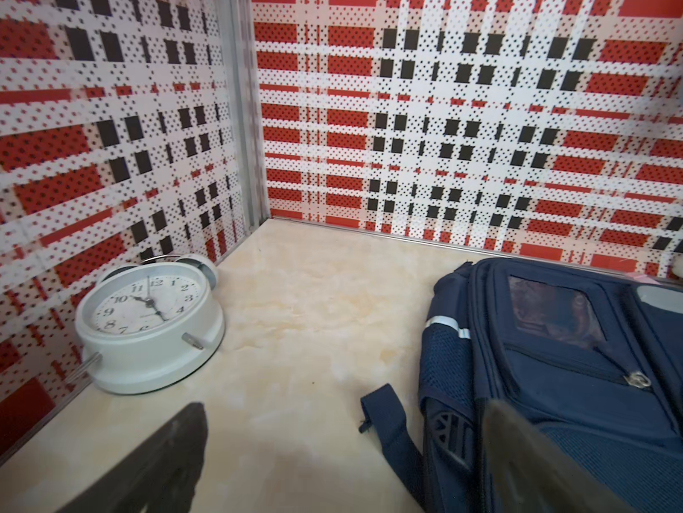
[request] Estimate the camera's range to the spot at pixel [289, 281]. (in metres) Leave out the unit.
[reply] 0.386
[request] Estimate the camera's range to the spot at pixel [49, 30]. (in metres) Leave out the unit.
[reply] 0.229
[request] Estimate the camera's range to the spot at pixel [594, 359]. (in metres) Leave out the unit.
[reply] 0.235
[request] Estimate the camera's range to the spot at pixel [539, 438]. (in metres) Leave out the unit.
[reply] 0.076
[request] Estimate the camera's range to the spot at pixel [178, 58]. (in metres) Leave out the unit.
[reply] 0.352
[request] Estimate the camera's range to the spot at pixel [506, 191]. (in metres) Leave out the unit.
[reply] 0.482
